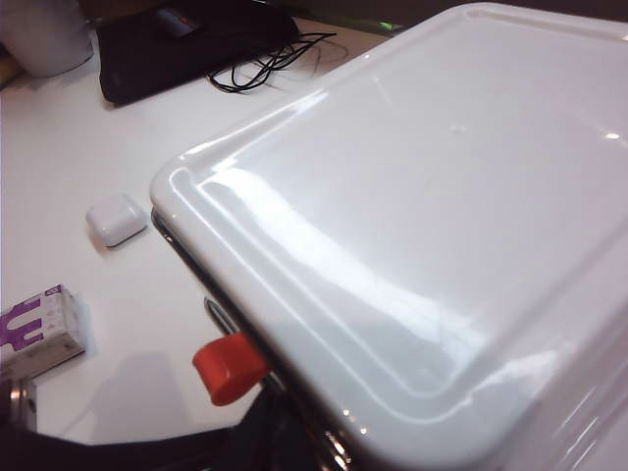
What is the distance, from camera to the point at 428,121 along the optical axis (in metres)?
0.14

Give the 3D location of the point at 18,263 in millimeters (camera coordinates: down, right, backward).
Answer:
(26, -269, -400)

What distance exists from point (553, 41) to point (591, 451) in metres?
0.18

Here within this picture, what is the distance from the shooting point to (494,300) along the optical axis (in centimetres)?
9.2

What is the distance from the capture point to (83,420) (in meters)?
0.27

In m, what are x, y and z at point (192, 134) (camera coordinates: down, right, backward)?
(-0.114, -0.145, -0.513)

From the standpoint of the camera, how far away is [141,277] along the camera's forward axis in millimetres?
355

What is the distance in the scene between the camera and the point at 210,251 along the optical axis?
0.390 feet

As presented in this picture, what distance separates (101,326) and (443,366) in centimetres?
30.5

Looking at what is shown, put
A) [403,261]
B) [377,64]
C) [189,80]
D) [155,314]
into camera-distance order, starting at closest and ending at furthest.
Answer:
[403,261] < [377,64] < [155,314] < [189,80]

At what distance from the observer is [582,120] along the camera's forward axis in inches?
5.04

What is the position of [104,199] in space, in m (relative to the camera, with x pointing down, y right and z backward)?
(-0.031, -0.196, -0.409)

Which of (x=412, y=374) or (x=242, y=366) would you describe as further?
(x=242, y=366)

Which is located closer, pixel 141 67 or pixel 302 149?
pixel 302 149

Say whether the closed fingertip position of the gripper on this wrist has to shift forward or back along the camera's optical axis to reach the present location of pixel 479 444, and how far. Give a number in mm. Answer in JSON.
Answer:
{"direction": "back", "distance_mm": 22}

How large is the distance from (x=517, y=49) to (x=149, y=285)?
294 mm

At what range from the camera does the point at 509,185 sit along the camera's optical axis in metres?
0.12

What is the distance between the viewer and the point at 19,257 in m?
0.41

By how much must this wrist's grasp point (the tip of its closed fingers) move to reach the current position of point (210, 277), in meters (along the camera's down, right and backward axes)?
(-0.026, -0.019, -0.020)

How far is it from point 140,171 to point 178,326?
0.23m

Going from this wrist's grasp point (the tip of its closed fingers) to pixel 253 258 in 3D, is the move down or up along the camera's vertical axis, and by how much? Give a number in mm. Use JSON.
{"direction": "up", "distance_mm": 31}

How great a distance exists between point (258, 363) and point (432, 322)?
5.2 cm

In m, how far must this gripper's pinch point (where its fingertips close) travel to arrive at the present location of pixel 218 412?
0.18

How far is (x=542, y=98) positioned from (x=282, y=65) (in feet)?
1.68

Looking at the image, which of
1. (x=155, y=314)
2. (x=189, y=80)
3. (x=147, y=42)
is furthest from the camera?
(x=147, y=42)

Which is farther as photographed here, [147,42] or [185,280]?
[147,42]

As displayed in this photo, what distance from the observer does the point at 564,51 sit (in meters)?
0.16
